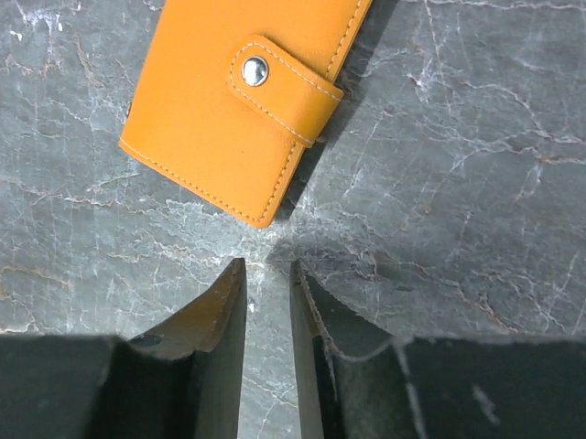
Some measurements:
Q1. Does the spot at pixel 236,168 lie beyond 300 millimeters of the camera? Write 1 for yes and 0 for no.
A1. 0

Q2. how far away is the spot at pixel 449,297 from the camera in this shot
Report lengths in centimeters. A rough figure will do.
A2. The camera is 14 centimeters from the spot at pixel 449,297.

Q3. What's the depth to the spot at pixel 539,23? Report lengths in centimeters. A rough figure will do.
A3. About 12 centimeters from the camera.

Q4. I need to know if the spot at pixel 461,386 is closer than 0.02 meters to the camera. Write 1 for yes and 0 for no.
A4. 0

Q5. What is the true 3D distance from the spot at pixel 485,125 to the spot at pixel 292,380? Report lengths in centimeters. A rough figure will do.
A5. roughly 12 centimeters

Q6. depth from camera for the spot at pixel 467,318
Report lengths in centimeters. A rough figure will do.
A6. That's 14 centimeters.

